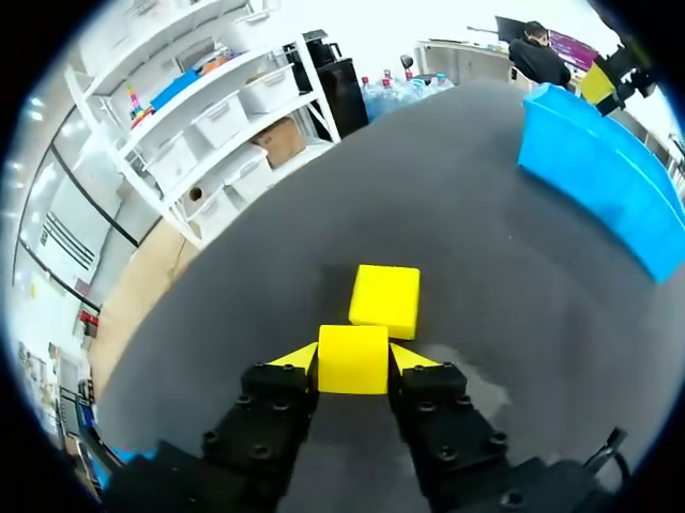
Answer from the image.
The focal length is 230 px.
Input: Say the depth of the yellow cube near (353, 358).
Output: 89 mm
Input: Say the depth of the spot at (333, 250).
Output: 166 mm
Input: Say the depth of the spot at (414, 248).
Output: 150 mm
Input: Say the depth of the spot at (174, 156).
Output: 805 mm
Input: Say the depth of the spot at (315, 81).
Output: 997 mm
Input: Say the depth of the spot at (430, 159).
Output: 195 mm
